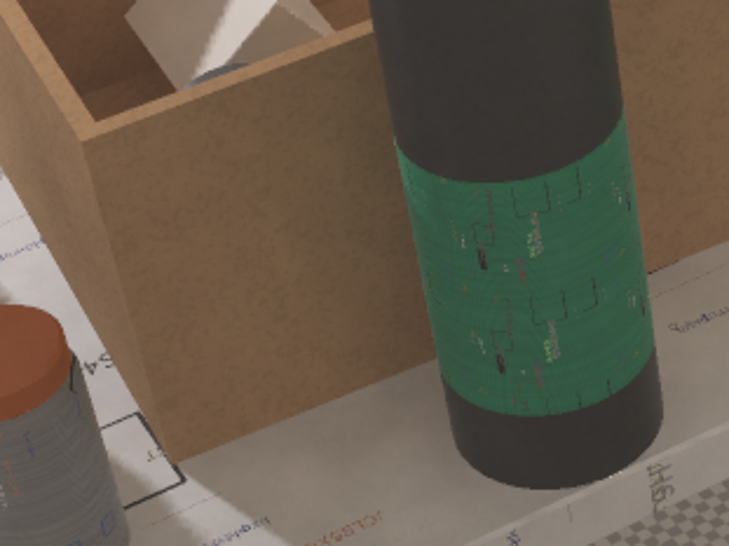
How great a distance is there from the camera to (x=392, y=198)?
1.093 metres

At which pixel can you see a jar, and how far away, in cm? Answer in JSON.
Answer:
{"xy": [24, 453], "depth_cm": 101.3}

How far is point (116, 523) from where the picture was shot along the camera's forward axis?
1.064m

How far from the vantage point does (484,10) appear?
3.058 ft

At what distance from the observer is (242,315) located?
1.095 m

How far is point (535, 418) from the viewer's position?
105.0cm

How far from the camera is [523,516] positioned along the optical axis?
1.063 meters

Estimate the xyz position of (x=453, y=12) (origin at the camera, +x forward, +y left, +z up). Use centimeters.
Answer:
(93.4, -3.1, 9.2)

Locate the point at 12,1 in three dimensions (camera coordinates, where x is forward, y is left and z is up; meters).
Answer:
(1.111, 0.148, 0.115)

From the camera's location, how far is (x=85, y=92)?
4.442 feet

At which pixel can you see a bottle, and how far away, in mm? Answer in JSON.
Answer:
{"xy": [512, 134], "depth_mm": 965}

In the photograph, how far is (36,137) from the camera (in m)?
1.143
